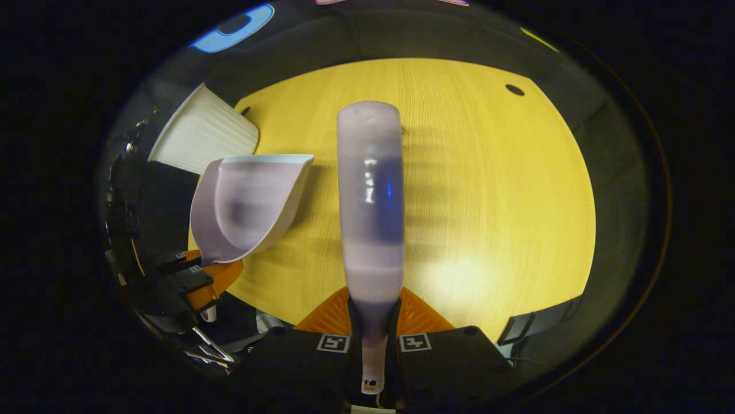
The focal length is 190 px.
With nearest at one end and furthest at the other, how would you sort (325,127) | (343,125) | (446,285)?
(343,125) → (446,285) → (325,127)

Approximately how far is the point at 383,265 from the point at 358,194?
0.048 metres

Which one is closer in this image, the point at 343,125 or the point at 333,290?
the point at 343,125

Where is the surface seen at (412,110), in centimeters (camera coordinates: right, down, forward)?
(8.1, -21.5, 28.9)

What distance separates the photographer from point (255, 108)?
40.8 centimetres

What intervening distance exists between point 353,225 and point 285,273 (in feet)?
0.861

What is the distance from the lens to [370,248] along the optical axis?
0.329 feet

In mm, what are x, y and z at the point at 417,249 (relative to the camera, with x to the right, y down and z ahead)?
(69, 61, 248)

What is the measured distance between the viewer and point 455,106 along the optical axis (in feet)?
0.890

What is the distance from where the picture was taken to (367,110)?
0.297 feet

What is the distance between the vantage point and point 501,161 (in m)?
0.237

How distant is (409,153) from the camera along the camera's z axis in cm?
27.5

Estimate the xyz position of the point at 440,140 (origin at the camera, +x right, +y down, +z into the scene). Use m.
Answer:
(0.119, -0.133, 0.267)

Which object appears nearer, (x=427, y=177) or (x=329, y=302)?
(x=329, y=302)

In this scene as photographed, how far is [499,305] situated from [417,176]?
0.272 metres

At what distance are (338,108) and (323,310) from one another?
38.8cm

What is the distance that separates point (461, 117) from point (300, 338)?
1.283 ft

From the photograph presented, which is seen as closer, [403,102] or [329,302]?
[329,302]

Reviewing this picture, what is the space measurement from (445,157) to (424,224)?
0.126m

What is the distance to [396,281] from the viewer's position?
0.351 feet

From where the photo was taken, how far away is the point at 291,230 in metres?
0.297

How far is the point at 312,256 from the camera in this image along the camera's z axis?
0.928 ft

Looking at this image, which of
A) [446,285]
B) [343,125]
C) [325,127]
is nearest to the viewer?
[343,125]
